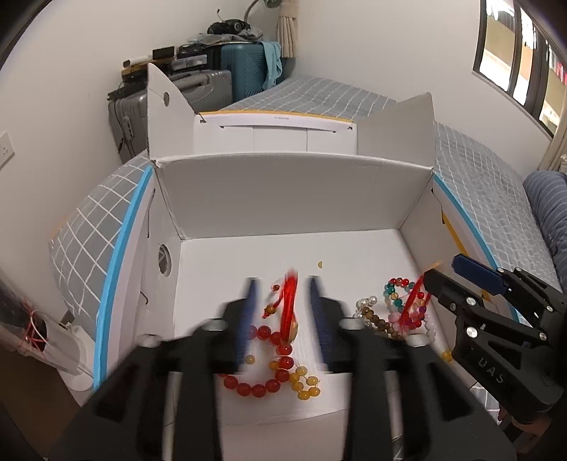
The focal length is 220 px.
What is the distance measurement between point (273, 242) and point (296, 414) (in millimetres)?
206

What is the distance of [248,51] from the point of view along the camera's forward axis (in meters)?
0.68

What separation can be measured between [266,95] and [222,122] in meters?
0.56

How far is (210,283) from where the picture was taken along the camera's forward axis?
0.769ft

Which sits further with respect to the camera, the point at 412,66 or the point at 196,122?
the point at 412,66

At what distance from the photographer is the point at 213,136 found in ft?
1.25

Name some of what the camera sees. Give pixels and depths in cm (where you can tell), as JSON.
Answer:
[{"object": "open white cardboard box", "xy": [283, 198], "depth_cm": 24.0}, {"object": "red bead bracelet", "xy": [262, 354]}, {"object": "blue pillow", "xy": [546, 198]}, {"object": "red cord bracelet", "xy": [289, 301]}]

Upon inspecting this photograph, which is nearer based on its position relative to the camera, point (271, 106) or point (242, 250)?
point (242, 250)

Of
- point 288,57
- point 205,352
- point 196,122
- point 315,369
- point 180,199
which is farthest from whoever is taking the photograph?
point 288,57

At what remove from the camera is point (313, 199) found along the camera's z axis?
248mm

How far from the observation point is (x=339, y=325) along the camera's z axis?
79 millimetres

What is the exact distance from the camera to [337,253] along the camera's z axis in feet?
0.91

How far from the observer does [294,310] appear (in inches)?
8.82

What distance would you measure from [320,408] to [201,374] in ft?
0.58

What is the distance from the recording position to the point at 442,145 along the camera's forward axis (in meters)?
0.70

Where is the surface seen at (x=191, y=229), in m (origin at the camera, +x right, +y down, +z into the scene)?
(-0.111, -0.005, 0.254)

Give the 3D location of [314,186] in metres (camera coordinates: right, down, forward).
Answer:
(0.035, -0.051, 0.233)

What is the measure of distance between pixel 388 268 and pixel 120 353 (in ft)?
1.00
